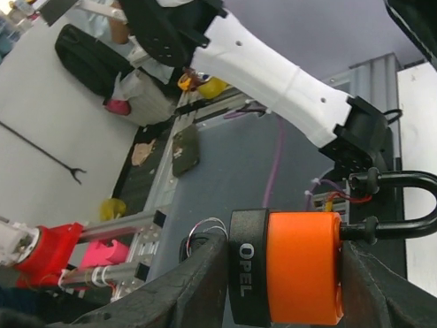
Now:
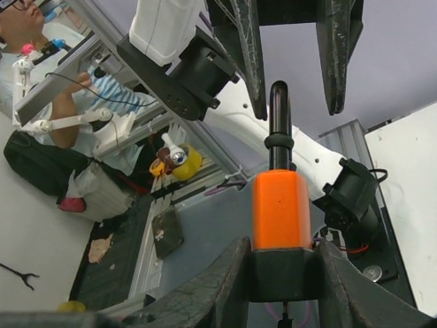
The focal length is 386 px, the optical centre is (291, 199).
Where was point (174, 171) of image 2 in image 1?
[199, 89]
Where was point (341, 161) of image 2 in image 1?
[349, 99]
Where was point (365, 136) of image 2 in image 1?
[398, 73]
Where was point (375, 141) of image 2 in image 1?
[407, 81]
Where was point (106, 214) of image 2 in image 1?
[150, 119]
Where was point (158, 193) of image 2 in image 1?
[183, 109]
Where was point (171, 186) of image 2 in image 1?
[196, 103]
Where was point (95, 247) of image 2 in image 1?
[138, 150]
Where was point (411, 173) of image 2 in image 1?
out of view
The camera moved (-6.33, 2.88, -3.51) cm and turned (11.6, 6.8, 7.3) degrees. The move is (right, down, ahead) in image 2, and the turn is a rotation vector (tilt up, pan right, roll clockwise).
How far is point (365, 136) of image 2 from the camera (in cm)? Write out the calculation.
In image 1: (398, 73)
Lens distortion: small
Without the rotation = (398, 73) rotated by (-11.6, -6.8, -7.3) degrees = (336, 148)
Shift in x = 336 − 365 = -29 px
Pixels from centre = 336 − 291 = 45 px
Depth = (focal length × move right − pixels from centre × move ahead) ÷ shift = (386 × (-6.33) − 45 × (-3.51)) ÷ (-29) = (-2443.38 − (-157.95)) ÷ (-29) = -2285.43 ÷ (-29) = 78.8 cm
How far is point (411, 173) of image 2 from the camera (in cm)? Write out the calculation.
In image 1: out of view, so can't triangulate
Depth by eye ≈ 67.7 cm
